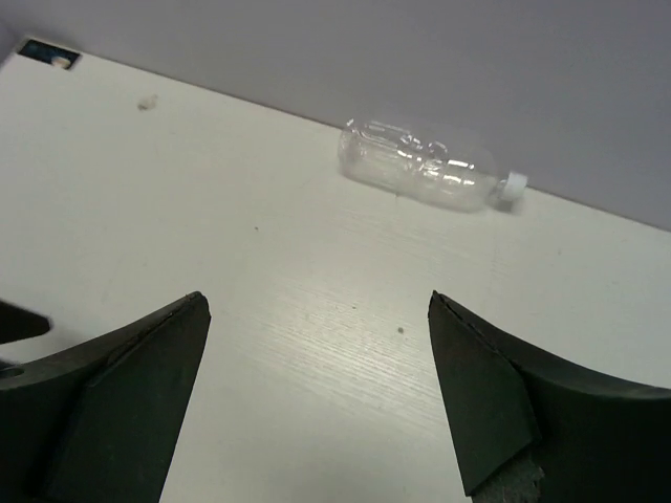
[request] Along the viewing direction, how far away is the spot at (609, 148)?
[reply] around 38.4 centimetres
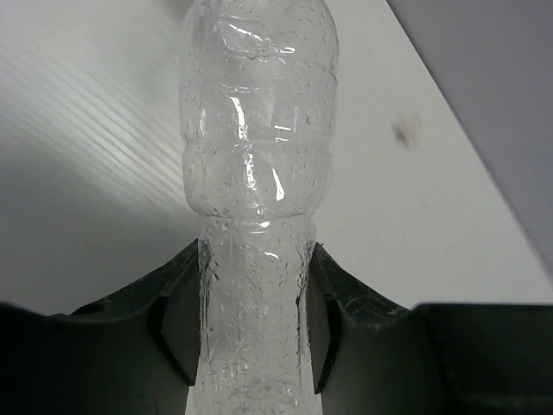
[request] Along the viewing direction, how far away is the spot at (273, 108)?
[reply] around 10.8 centimetres
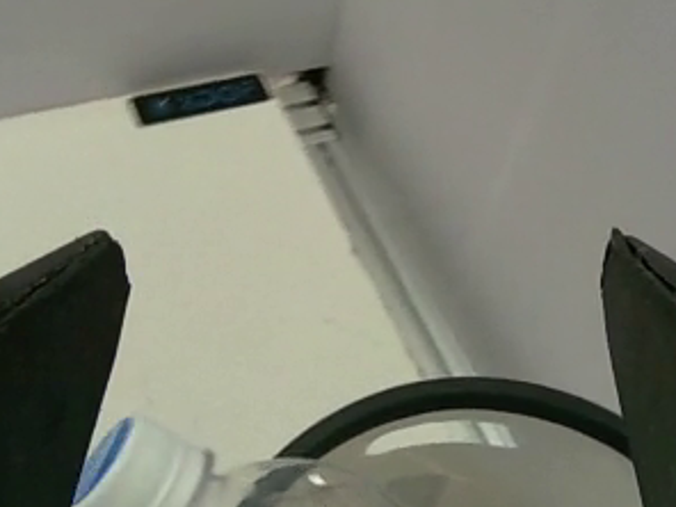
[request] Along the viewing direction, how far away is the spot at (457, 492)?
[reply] around 35.7 centimetres
